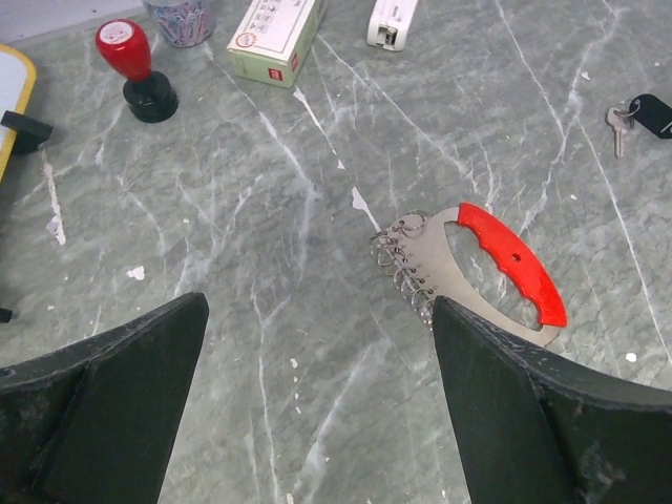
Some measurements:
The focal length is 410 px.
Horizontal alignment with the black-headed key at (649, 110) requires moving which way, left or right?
Right
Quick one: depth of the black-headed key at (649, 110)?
0.364 m
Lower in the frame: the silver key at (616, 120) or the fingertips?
The fingertips
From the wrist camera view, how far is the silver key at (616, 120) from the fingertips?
0.365 m
